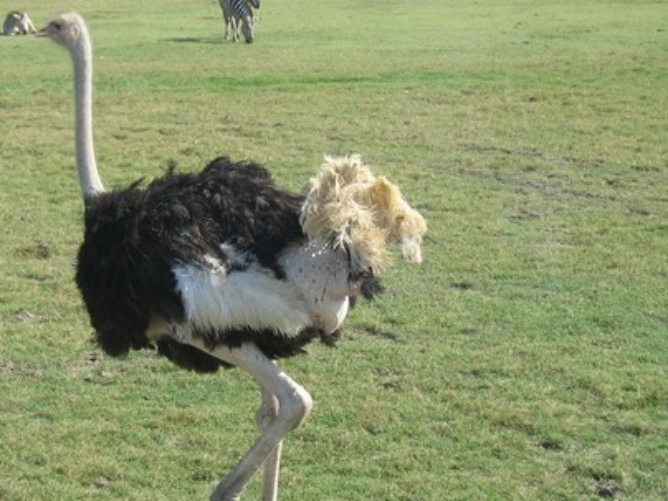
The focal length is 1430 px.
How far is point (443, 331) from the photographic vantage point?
5.96 metres

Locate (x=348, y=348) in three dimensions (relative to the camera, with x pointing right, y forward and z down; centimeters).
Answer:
(6, 575, 39)

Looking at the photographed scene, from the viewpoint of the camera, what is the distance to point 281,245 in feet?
13.0

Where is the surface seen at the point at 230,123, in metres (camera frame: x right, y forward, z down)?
(-0.80, 11.17, -0.99)

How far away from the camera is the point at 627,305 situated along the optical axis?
6.33m

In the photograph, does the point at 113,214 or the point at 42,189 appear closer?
the point at 113,214

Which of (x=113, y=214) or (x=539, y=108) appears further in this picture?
(x=539, y=108)

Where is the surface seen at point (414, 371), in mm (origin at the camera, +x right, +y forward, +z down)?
(306, 5454, 461)

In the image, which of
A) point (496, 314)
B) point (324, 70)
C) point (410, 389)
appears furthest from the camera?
point (324, 70)

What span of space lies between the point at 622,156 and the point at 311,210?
6157 mm

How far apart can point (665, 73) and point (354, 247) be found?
1024cm

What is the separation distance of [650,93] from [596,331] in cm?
669

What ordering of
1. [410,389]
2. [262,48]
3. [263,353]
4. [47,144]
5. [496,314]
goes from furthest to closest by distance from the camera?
[262,48]
[47,144]
[496,314]
[410,389]
[263,353]

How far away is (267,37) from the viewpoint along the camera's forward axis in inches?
762

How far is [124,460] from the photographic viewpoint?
4.59 meters

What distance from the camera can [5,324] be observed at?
602 cm

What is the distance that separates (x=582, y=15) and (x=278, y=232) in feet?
60.9

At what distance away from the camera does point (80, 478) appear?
4435 mm

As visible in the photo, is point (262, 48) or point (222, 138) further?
point (262, 48)

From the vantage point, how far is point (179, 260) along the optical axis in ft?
12.5

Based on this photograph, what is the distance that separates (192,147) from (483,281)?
384cm

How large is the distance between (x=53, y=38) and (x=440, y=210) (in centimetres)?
373

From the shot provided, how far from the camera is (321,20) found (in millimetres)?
22008
